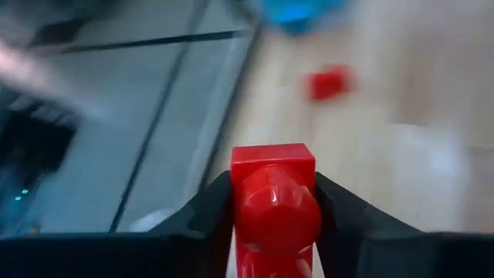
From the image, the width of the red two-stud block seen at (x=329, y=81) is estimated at 6 centimetres.
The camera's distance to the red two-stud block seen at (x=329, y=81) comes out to 37 centimetres.
